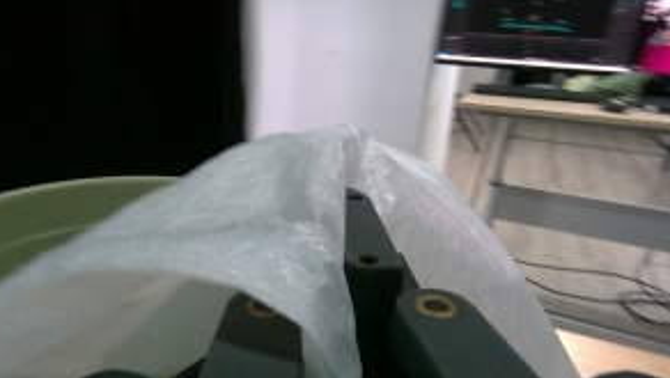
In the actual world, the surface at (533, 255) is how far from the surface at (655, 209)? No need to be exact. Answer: Around 0.6 m.
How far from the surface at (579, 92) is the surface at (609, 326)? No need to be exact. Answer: Around 0.8 m.
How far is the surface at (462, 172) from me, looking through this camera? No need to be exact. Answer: Around 3.4 m.
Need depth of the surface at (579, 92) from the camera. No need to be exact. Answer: Around 1.7 m.
